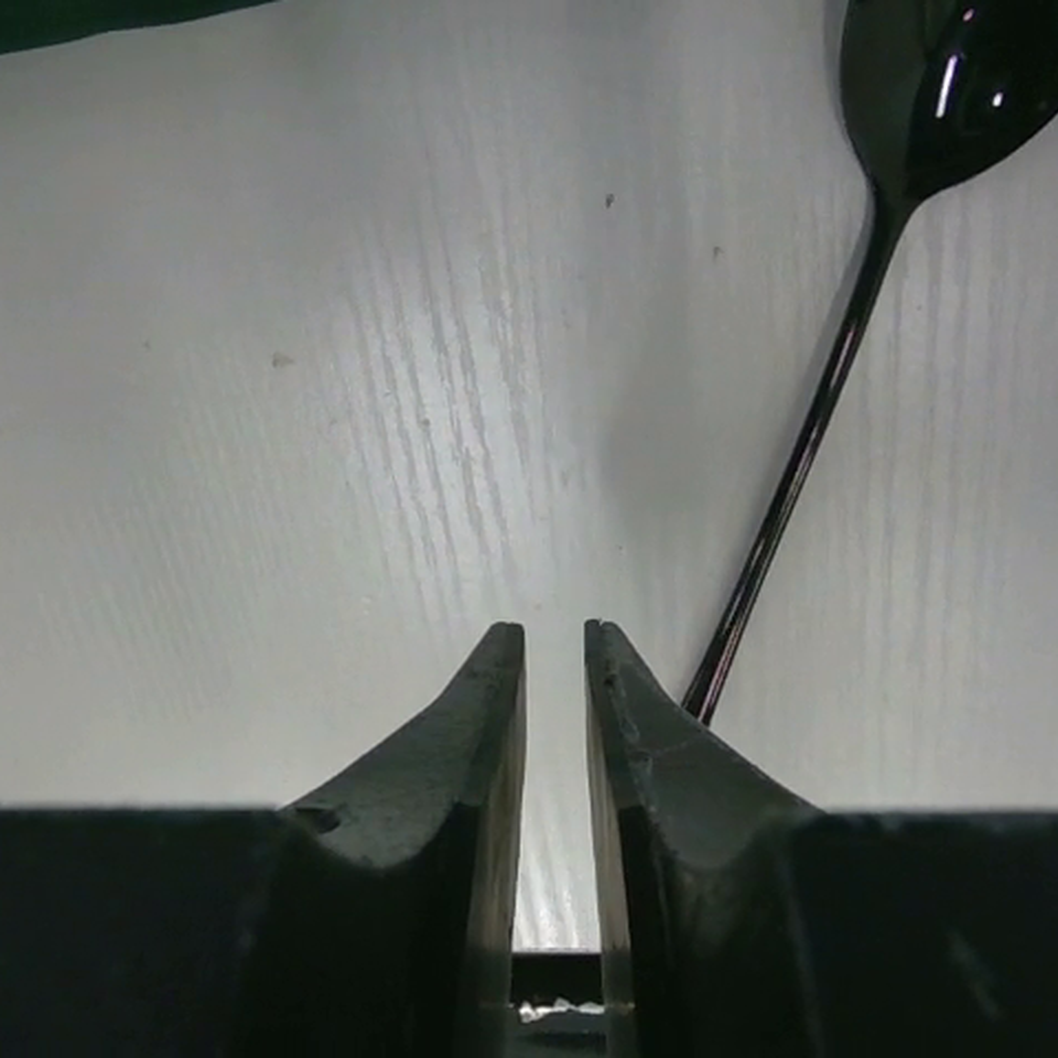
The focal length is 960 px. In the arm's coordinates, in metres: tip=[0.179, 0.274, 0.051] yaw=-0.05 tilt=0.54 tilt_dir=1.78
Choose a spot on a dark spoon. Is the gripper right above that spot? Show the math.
Dark spoon: pixel (966, 71)
Where the gripper would land: (587, 537)
Offset right in the image ~ 0.057 m
Offset up in the image ~ 0.082 m
Image right, in the arm's axes = (cos(yaw), sin(yaw)) = (cos(-0.05), sin(-0.05)) = (0.999, -0.050)
Image up, in the arm's axes = (-sin(yaw), cos(yaw)) = (0.050, 0.999)
Move = offset right * image right + offset up * image up = 0.057 * (0.999, -0.050) + 0.082 * (0.050, 0.999) = (0.061, 0.079) m
Goal = tip + move = (0.179, 0.274) + (0.061, 0.079) = (0.240, 0.353) m
Distance to move = sqrt(0.061**2 + 0.079**2) = 0.100 m
Lined up (within 0.02 m)? 0.100 >= 0.02, so no
